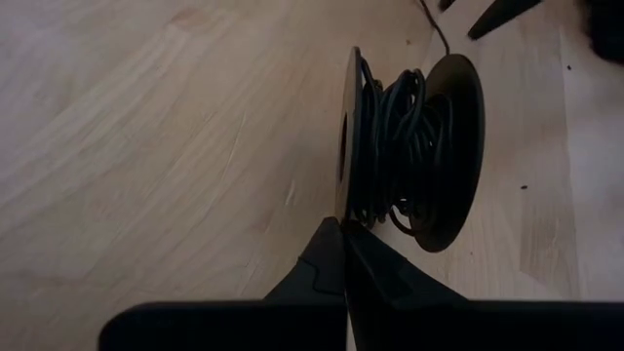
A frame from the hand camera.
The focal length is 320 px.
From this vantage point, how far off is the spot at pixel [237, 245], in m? 0.119 m
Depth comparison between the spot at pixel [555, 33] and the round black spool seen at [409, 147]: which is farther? the spot at pixel [555, 33]
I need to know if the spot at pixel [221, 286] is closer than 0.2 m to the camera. yes
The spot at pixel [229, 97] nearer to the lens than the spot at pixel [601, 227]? yes
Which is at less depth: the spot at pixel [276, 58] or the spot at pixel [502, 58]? the spot at pixel [276, 58]
